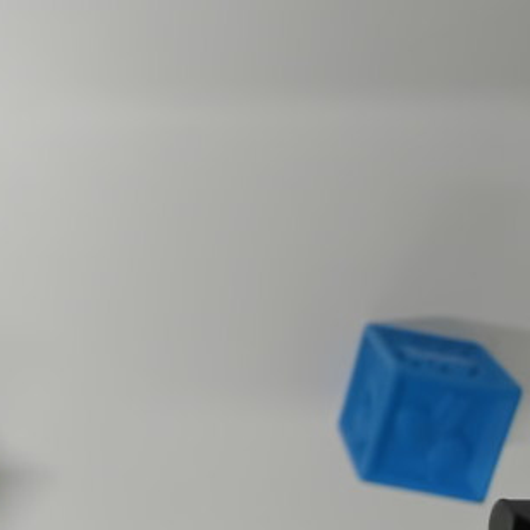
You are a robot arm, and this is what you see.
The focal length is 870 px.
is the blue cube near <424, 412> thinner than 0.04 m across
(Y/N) N
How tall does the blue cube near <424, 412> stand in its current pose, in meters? It's 0.053 m tall.
